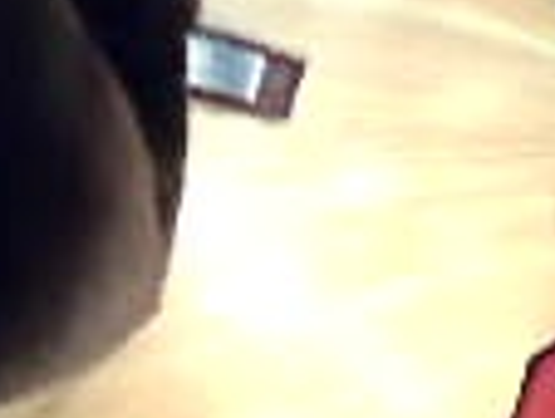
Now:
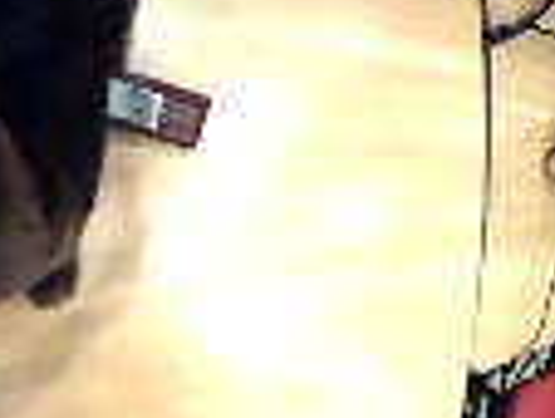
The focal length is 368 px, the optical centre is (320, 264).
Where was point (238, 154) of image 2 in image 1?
[327, 138]
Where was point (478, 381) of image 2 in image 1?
hidden
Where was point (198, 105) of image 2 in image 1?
[292, 71]
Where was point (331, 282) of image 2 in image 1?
[414, 276]
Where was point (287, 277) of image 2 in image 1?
[372, 274]
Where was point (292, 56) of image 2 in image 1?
[384, 25]
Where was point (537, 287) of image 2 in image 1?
out of view
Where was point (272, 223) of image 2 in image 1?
[361, 215]
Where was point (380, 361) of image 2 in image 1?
[450, 353]
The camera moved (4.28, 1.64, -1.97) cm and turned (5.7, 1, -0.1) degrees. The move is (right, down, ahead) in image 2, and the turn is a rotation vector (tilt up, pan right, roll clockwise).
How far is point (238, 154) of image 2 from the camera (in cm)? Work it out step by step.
Same point in image 1: (327, 138)
Lens distortion: small
Corrected for the turn = (327, 138) rotated by (-5.7, -1, 0.1) degrees = (321, 178)
Parallax in x = 321 - 238 = 83 px
Pixels from centre = 321 - 320 = 1 px
Depth = (focal length * move right - pixels from centre * move ahead) / parallax = (368 * 4.28 - 1 * (-1.97)) / 83 = (1575.04 - (-1.97)) / 83 = 1577.01 / 83 = 19.0 cm
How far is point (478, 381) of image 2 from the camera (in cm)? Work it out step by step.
Same point in image 1: hidden, so can't triangulate
Depth by eye: about 130.6 cm
